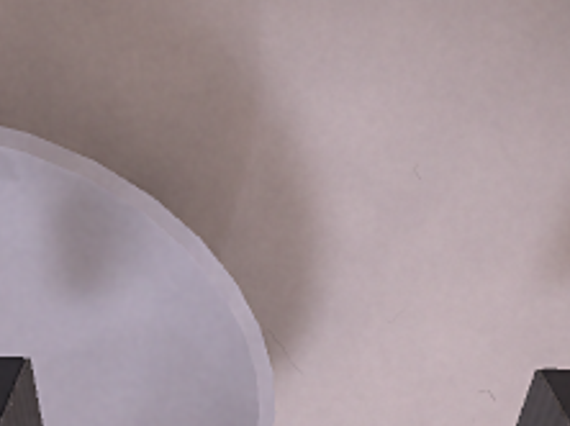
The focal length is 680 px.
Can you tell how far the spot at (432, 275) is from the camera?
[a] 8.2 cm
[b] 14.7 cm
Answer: [b]
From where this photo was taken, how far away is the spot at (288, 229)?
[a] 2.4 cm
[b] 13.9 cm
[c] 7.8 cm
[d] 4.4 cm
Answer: [b]
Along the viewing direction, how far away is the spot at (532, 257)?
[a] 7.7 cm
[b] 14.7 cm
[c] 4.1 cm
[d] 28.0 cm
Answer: [b]
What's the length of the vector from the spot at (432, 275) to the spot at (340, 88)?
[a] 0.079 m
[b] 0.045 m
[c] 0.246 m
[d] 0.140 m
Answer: [b]
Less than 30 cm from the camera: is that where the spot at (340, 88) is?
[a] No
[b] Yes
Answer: [b]
